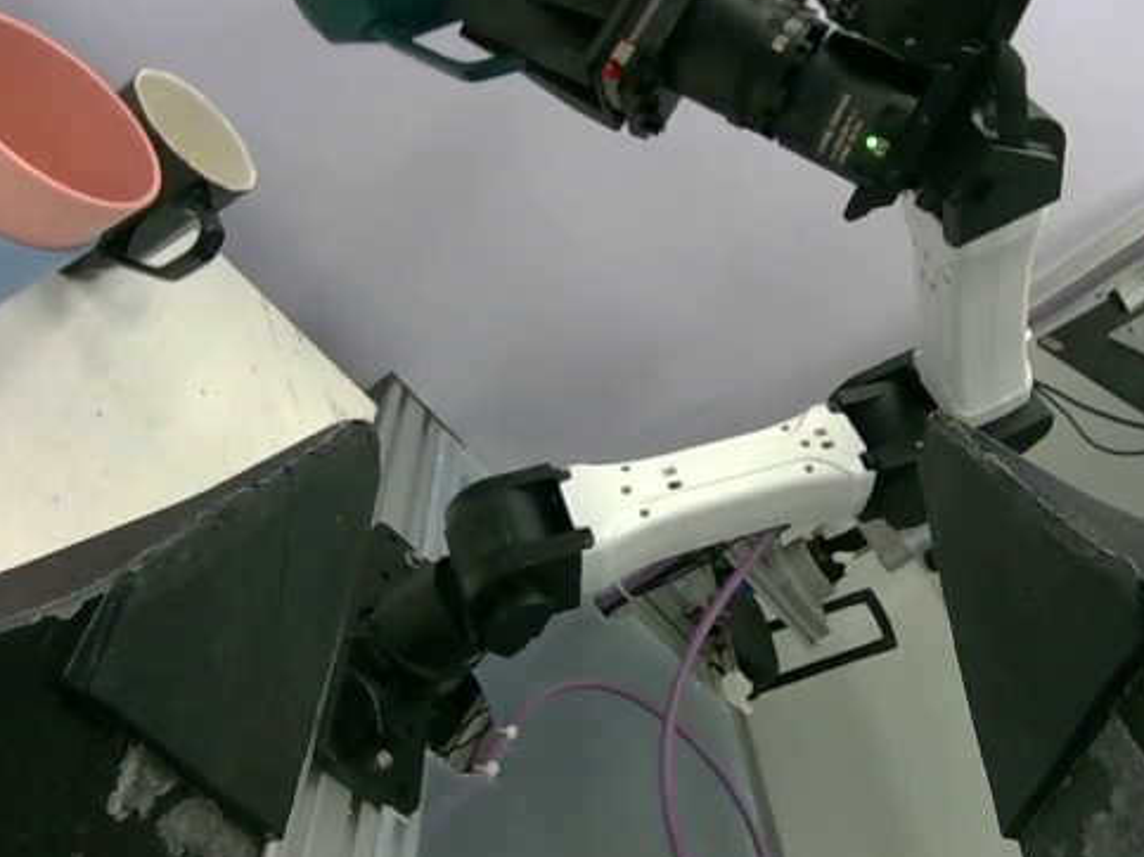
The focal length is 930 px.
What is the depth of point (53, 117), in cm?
36.7
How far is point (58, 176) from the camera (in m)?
0.369
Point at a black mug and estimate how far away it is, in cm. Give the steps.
Position in the image: (200, 150)
Edge pixels: (147, 272), (201, 95)
Size in the image = sqrt((201 - 147)^2 + (272 - 95)^2) = 185 px
Physical size ≈ 11.0 cm
Distance from the camera = focal length * physical size / size in the image = 930 * 11.0 / 185 = 55.3 cm
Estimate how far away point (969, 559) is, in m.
0.123
